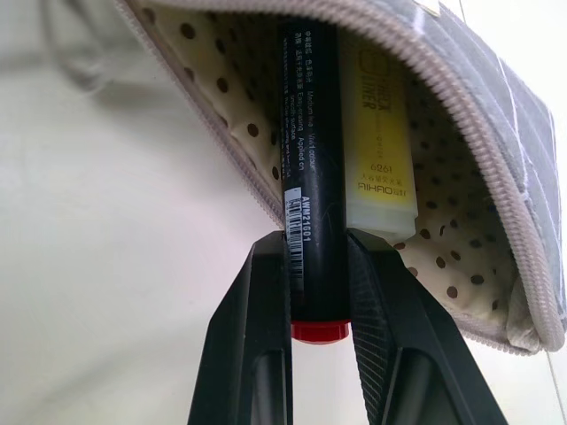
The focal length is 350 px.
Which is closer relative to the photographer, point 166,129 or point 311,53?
point 311,53

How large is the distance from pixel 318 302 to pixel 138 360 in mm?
77

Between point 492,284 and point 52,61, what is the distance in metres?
0.160

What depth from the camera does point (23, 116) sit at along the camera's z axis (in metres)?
0.115

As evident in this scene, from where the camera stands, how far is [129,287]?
125mm

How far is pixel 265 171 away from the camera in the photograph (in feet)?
0.359

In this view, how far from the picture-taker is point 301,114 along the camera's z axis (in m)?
0.095

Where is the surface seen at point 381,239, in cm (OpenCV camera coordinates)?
(2.5, 0.7, 8.6)

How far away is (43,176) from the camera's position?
117mm

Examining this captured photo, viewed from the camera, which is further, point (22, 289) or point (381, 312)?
point (22, 289)

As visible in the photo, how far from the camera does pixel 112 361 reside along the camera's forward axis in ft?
0.394

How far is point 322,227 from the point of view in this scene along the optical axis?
91 mm

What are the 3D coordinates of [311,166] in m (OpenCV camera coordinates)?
(0.009, -0.012, 0.093)

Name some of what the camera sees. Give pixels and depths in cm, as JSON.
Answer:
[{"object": "red marker", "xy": [310, 168], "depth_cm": 9.3}, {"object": "highlighter", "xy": [378, 142], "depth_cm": 10.4}]

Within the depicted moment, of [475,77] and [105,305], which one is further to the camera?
[105,305]

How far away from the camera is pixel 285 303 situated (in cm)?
6.6

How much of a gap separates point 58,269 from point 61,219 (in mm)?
17

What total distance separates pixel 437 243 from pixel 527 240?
0.045m
